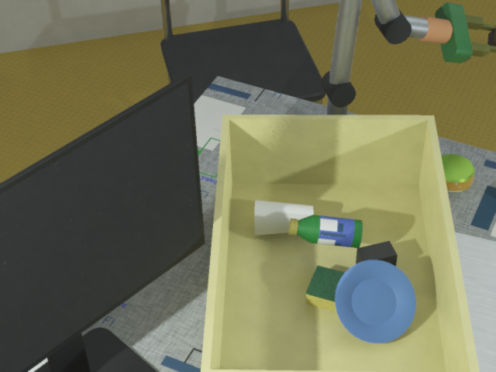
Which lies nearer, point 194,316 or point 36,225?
point 36,225

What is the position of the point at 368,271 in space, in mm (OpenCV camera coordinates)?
(207, 147, 1603)

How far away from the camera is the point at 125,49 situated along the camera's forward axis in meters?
3.712

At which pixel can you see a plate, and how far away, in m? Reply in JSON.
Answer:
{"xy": [375, 301], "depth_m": 1.599}

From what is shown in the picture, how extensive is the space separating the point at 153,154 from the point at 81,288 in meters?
0.229

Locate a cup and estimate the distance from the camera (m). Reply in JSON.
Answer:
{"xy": [277, 216], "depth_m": 1.731}

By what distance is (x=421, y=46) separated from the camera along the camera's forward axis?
3681 millimetres

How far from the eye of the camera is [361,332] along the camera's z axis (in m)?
1.574

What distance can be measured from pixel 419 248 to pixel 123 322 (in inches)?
22.13

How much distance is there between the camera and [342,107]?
1.900 metres

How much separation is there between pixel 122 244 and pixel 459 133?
83.28 inches

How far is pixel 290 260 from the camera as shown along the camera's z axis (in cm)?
172.5

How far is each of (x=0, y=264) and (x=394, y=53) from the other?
2.652 metres

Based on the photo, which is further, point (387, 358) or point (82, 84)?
point (82, 84)

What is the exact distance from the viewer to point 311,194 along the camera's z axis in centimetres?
185.4

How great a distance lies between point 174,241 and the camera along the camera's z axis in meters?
1.505

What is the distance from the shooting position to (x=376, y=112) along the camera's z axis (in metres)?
3.382

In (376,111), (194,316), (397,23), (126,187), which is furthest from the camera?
(376,111)

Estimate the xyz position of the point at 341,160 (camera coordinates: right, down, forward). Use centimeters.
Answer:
(18.3, -4.9, 183.0)
